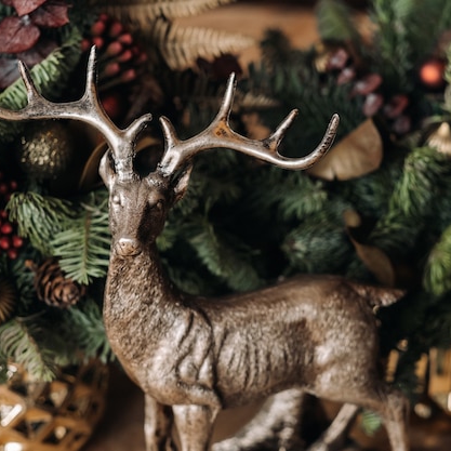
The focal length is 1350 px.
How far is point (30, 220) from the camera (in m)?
0.862
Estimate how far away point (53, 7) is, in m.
0.865
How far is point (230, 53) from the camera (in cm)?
97.5
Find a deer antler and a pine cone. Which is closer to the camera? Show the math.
Deer antler: at (238, 141), depth: about 79.3 cm
Pine cone: at (55, 284), depth: about 88.2 cm
Comparison: 79.3 < 88.2
Closer: deer antler
